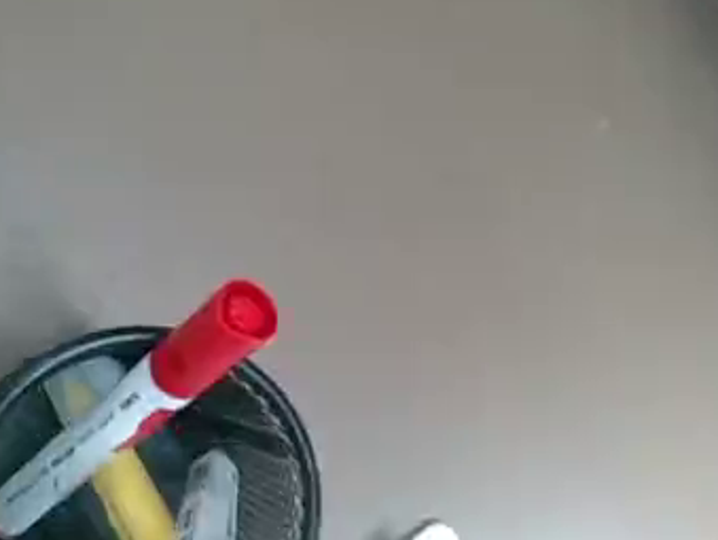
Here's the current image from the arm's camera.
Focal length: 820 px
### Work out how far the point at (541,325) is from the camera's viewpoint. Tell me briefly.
Roughly 36.3 centimetres from the viewpoint.

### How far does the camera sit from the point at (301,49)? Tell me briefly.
32.3 centimetres, roughly.

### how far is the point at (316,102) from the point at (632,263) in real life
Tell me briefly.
Somewhere around 16.5 centimetres.

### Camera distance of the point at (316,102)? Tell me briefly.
Approximately 32.4 centimetres.

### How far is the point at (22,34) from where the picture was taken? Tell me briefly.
Looks like 27.5 centimetres.

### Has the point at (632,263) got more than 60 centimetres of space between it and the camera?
nope

